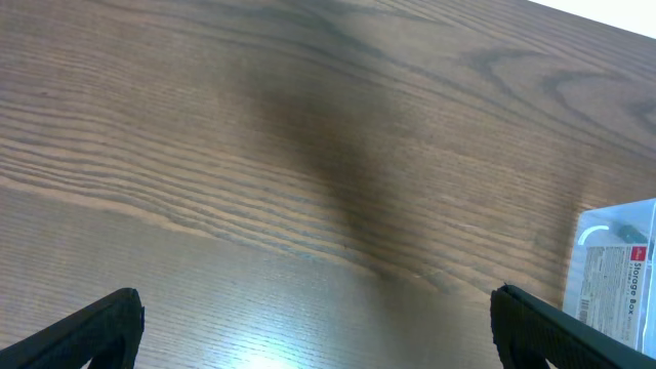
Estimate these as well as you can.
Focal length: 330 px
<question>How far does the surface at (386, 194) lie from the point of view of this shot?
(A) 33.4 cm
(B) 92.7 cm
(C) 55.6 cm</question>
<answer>(A)</answer>
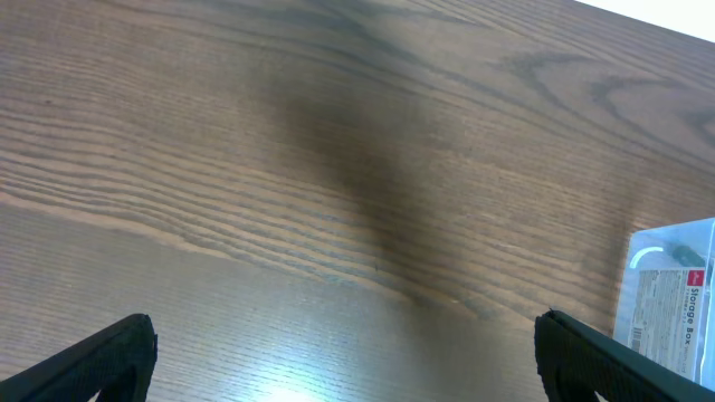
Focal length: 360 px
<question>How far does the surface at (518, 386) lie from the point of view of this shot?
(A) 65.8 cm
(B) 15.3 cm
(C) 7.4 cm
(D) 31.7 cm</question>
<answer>(D)</answer>
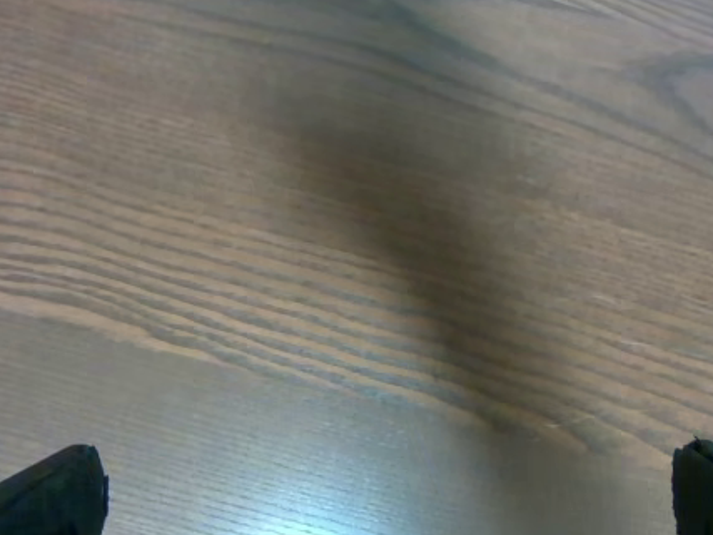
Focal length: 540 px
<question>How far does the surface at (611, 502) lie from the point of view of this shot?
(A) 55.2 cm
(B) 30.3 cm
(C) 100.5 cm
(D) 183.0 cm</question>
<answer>(B)</answer>
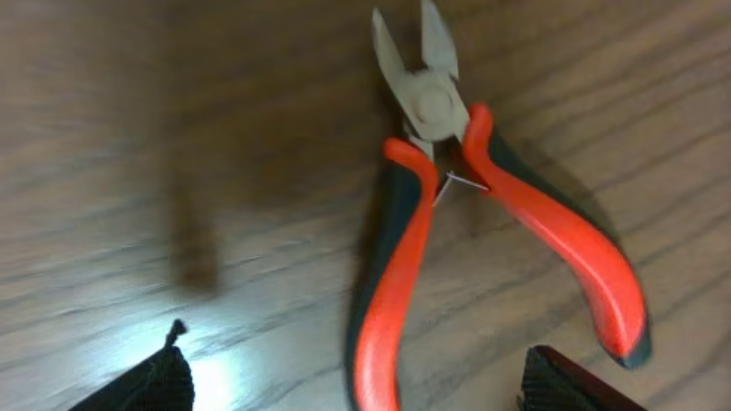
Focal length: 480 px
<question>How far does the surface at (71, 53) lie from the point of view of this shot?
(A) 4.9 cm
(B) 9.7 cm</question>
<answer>(B)</answer>
